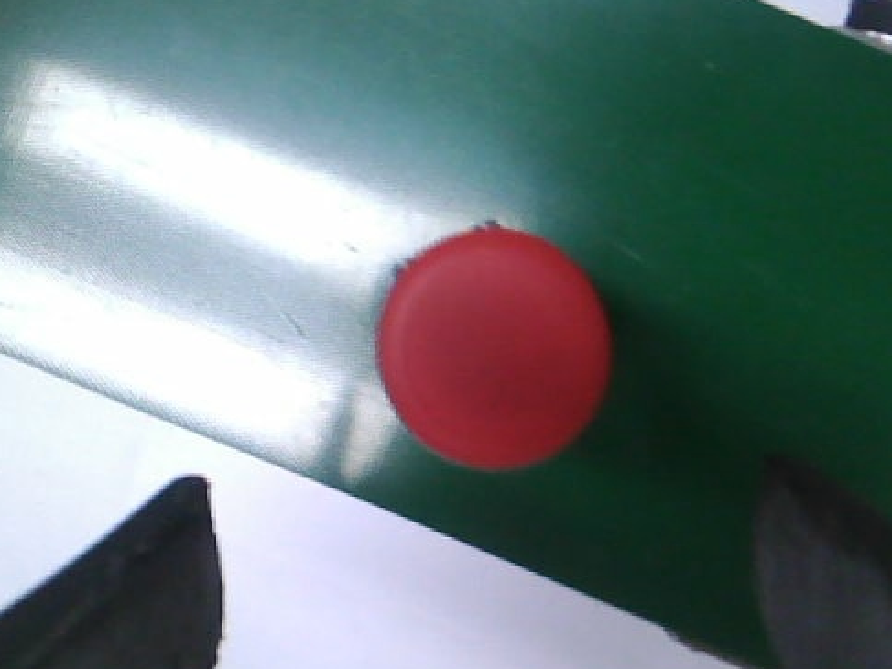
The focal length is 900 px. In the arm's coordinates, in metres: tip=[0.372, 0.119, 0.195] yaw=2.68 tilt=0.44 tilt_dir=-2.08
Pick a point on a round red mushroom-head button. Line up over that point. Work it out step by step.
Round red mushroom-head button: at (495, 338)
Where the gripper would land: (494, 483)
Error right in the image ≈ 0.001 m
Error up in the image ≈ 0.027 m
Image right, in the arm's axes = (cos(yaw), sin(yaw)) = (cos(2.68), sin(2.68)) = (-0.895, 0.445)
Image up, in the arm's axes = (-sin(yaw), cos(yaw)) = (-0.445, -0.895)
Move = error right × image right + error up × image up = 0.001 × (-0.895, 0.445) + 0.027 × (-0.445, -0.895) = (-0.013, -0.024) m
New position = tip + move = (0.372, 0.119) + (-0.013, -0.024) = (0.359, 0.095) m
Length of the move = √((-0.013)² + (-0.024)²) = 0.027 m
Lined up before the move (within 0.02 m)? 0.027 ≥ 0.02, so no
